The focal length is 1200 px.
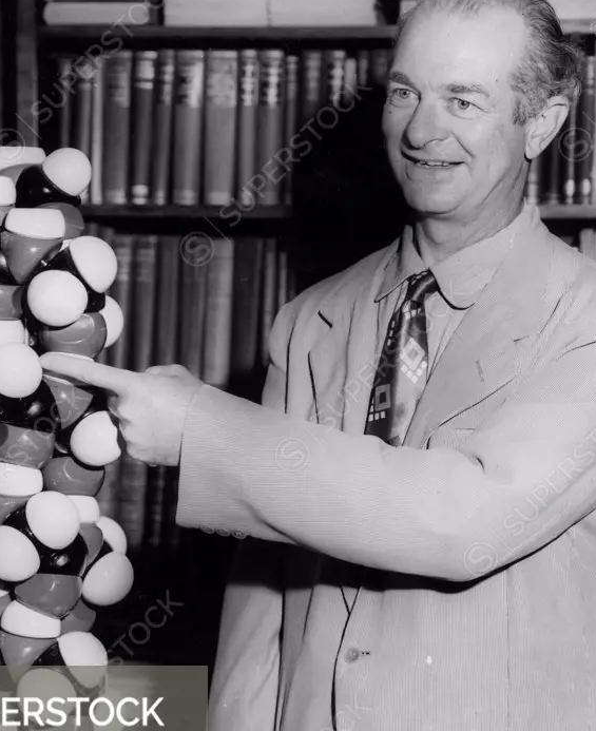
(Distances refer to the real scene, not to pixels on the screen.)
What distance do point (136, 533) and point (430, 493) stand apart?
1054mm

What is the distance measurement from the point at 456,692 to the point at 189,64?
4.07 ft

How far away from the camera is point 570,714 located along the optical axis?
1342 millimetres

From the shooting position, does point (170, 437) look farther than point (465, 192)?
No

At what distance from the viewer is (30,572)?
47.2 inches

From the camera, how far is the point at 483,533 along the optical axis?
1.20 meters

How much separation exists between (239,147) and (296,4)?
27 centimetres

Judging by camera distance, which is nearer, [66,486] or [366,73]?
[66,486]

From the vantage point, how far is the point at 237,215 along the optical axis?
2090 millimetres

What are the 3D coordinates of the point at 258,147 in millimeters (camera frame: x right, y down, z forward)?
(-69, -383, 2100)

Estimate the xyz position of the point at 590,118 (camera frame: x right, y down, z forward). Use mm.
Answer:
(498, -421, 2055)

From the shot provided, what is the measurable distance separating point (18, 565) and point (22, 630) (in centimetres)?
8

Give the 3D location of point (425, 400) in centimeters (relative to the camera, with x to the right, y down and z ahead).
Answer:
(15, 4, 140)

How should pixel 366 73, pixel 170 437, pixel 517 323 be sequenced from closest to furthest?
pixel 170 437
pixel 517 323
pixel 366 73

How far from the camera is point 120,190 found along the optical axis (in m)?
2.12

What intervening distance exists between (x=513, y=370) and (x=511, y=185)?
271 millimetres

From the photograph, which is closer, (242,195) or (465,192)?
(465,192)

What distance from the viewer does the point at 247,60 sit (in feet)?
6.89

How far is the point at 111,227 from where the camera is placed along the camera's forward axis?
2.22 meters

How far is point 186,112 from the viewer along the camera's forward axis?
211 cm

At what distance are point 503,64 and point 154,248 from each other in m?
0.89

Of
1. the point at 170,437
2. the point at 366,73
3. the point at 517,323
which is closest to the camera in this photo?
the point at 170,437

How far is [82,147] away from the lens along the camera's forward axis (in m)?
2.11
